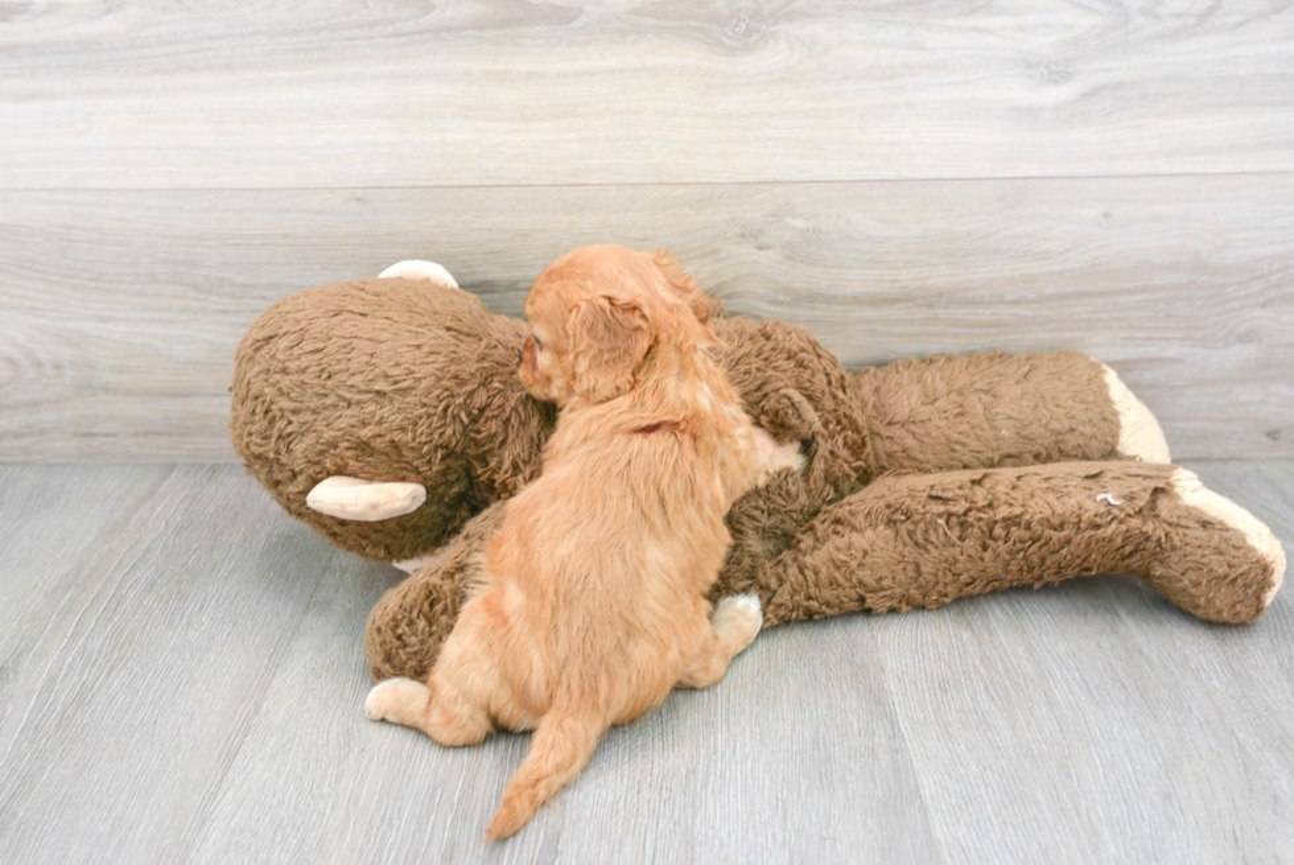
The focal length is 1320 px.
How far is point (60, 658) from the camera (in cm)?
77.7
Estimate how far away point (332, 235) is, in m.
0.869
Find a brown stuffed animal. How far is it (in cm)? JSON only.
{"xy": [802, 542], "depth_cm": 79.4}
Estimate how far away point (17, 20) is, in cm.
82.5
